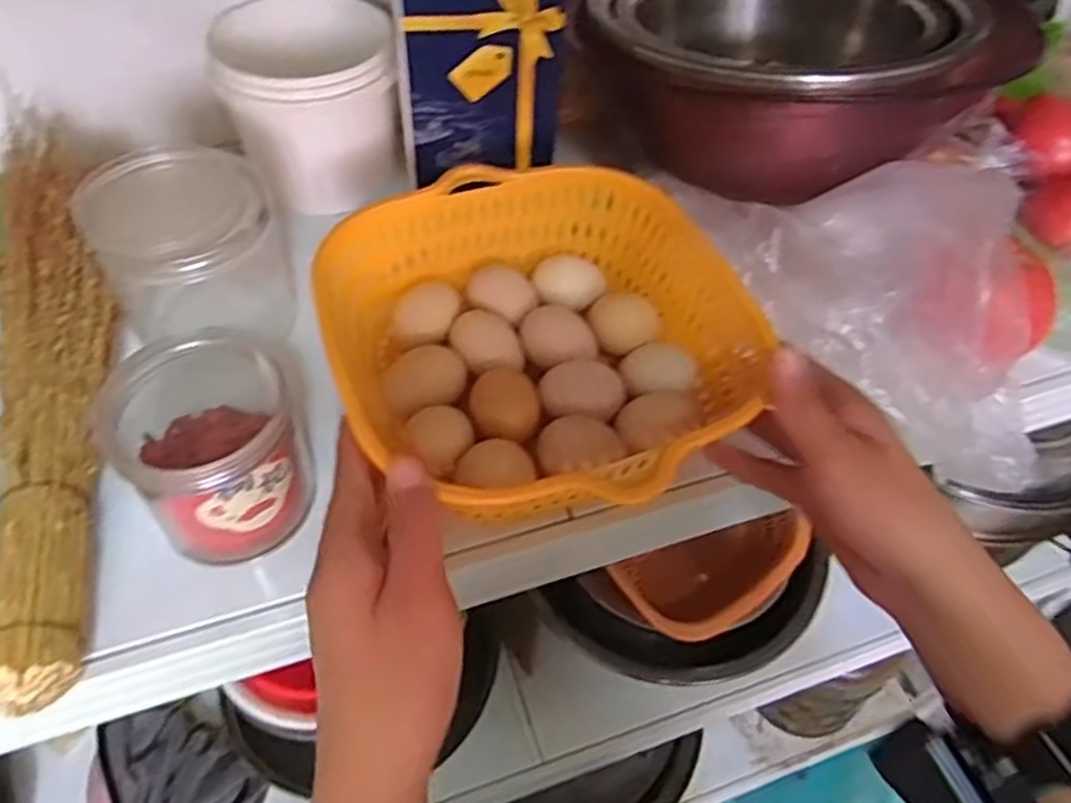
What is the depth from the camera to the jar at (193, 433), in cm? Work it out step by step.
Opposite edges: (210, 329), (210, 565)
True size across the view ≈ 11.8 cm
Apparent size = 565 − 329 = 236 px
Focal length ≈ 790 px
Depth = focal length × true size / apparent size = 790 × 11.8 / 236 = 39.5 cm
